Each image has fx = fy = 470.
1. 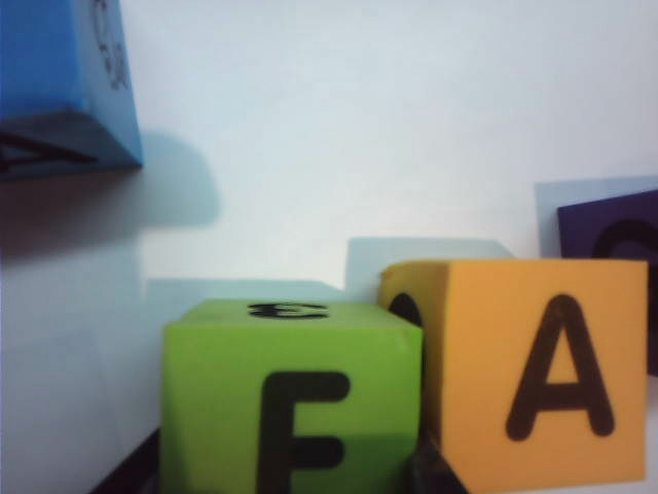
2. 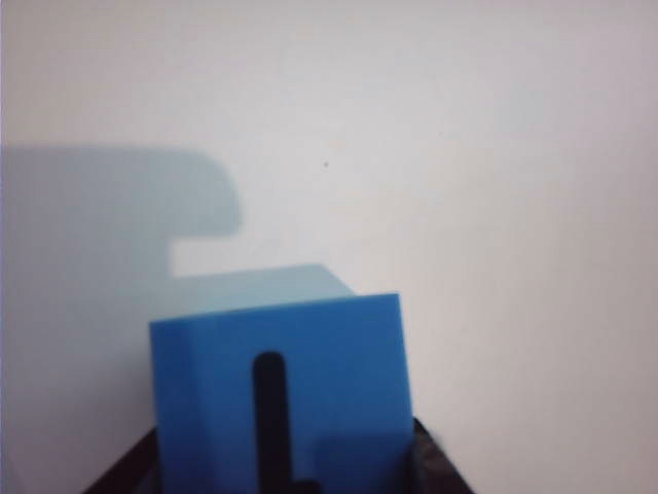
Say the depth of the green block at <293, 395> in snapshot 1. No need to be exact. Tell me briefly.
The camera is 87 mm from the green block at <293, 395> in snapshot 1.

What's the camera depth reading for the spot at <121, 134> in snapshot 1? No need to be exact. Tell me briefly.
Somewhere near 110 mm.

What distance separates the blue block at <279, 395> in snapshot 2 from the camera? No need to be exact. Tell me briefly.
It's about 89 mm away.

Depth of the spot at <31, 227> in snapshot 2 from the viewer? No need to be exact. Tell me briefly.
About 135 mm.

